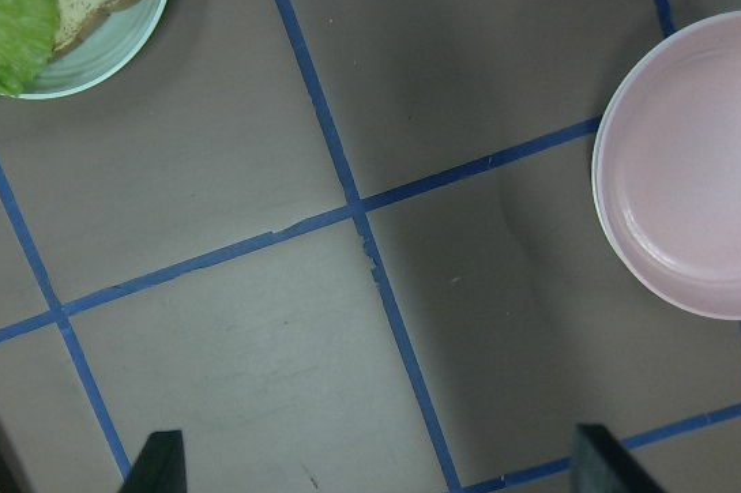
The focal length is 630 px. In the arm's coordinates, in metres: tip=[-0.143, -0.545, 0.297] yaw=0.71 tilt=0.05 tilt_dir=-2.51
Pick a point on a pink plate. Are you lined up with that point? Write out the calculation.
Pink plate: pixel (673, 175)
Where the gripper would land: (364, 247)
Error right in the image ≈ 0.213 m
Error up in the image ≈ 0.049 m
Image right, in the arm's axes = (cos(yaw), sin(yaw)) = (cos(0.71), sin(0.71)) = (0.758, 0.652)
Image up, in the arm's axes = (-sin(yaw), cos(yaw)) = (-0.652, 0.758)
Move = error right * image right + error up * image up = 0.213 * (0.758, 0.652) + 0.049 * (-0.652, 0.758) = (0.130, 0.176) m
Goal = tip + move = (-0.143, -0.545) + (0.130, 0.176) = (-0.013, -0.369) m
Distance to move = sqrt(0.130^2 + 0.176^2) = 0.219 m
Lined up (within 0.02 m)? 0.219 >= 0.02, so no
